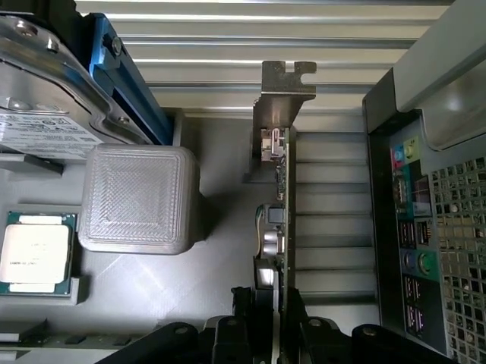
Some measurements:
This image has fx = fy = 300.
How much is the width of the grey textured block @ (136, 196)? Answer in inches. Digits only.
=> 1.2
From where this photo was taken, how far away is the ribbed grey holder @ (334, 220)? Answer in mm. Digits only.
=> 221
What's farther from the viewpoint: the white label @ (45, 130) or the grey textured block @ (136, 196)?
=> white label
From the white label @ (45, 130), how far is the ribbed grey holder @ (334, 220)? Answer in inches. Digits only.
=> 7.4
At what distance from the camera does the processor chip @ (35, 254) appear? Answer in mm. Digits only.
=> 194
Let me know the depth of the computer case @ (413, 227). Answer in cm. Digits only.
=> 18.5
